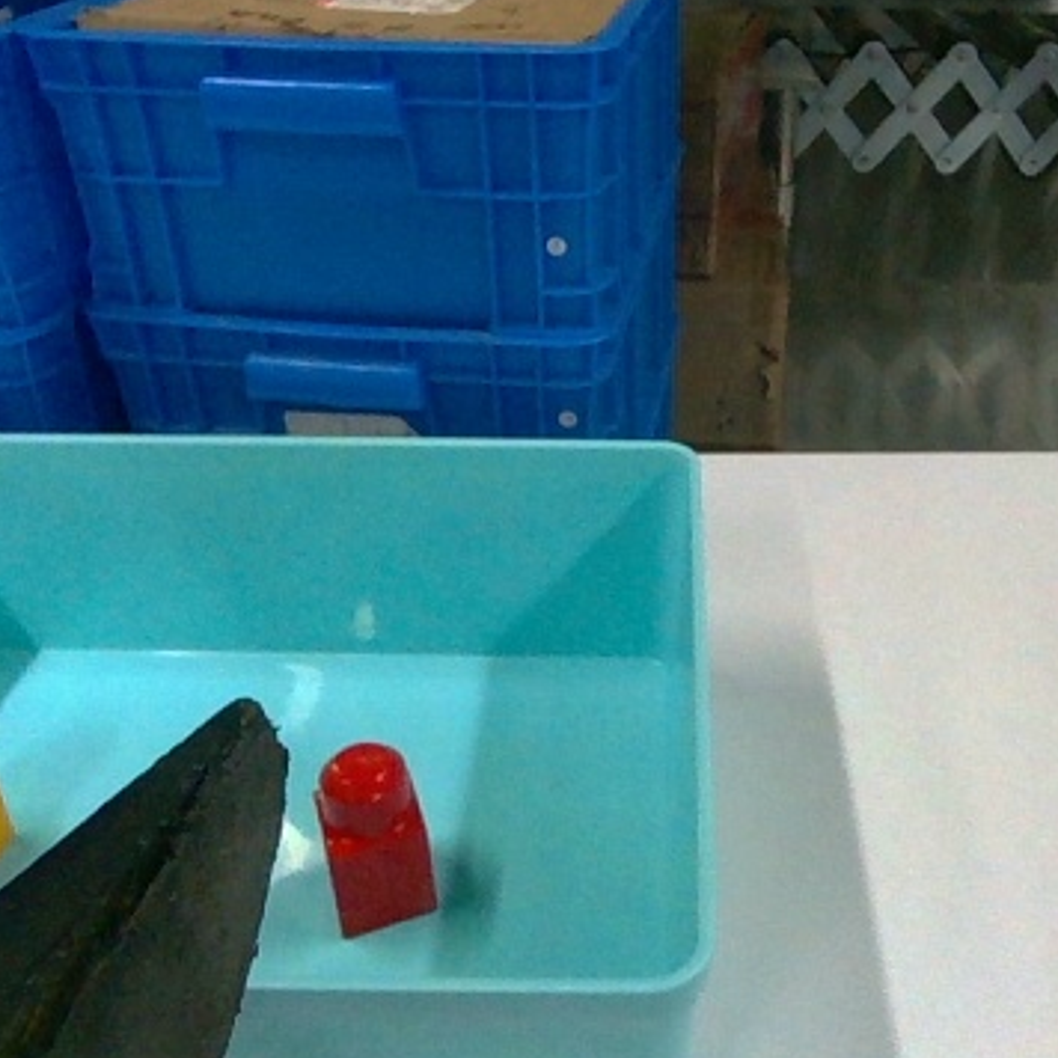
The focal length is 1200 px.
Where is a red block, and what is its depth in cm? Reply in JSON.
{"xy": [364, 797], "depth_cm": 35.7}
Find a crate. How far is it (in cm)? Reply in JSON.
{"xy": [482, 610], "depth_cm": 48.4}
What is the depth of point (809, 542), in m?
0.581
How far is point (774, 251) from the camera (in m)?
1.144
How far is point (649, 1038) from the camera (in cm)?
25.9
